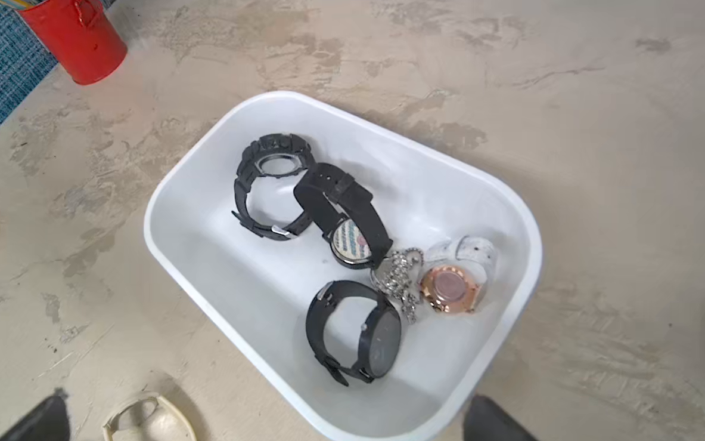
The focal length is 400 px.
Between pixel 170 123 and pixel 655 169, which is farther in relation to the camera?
pixel 170 123

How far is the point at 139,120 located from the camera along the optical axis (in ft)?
1.47

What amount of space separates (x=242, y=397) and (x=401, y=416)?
0.351 ft

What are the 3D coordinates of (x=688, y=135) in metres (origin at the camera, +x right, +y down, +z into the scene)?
(0.229, -0.058, 0.336)

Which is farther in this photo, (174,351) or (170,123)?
(170,123)

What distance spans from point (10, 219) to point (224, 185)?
0.930 feet

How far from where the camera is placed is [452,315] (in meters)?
0.29

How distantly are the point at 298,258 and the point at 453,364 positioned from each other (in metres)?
0.13

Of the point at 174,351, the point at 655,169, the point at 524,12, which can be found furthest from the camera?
the point at 524,12

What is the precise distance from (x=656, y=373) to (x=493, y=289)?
0.09 meters

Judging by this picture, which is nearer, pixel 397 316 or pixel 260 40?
pixel 397 316

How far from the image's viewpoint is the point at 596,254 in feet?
0.99

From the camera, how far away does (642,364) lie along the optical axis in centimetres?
26.7

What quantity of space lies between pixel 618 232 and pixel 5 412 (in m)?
0.48

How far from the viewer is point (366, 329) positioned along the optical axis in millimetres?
250

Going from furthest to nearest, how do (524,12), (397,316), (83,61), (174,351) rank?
(83,61) > (524,12) > (174,351) > (397,316)

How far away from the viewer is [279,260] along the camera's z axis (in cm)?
32.7

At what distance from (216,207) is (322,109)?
5.23 inches

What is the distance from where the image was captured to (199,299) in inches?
9.59

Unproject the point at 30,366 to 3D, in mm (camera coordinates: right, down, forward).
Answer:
(-280, 120, 306)

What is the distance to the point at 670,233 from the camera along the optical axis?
0.993ft

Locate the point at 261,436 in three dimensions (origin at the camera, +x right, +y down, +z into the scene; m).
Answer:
(-0.062, 0.132, 0.266)

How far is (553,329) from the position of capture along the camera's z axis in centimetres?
28.0
